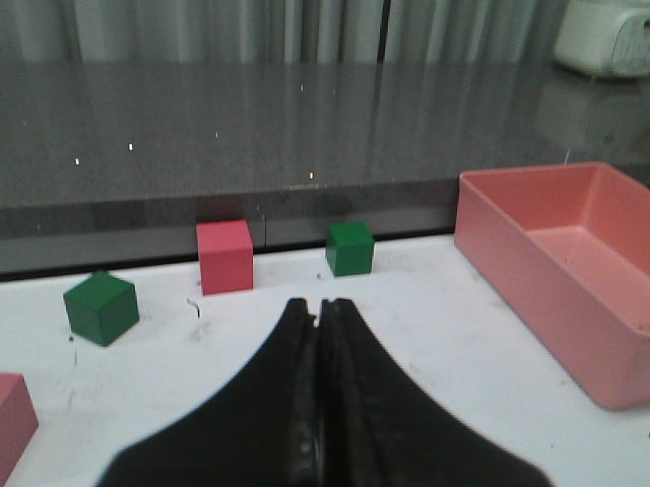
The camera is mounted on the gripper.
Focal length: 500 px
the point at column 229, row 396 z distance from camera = 0.071 metres.
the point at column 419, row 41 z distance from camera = 1.248 metres.
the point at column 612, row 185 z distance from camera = 0.719 metres.
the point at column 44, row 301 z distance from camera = 0.551 metres.
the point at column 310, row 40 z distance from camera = 1.185 metres.
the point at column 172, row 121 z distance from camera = 0.791 metres.
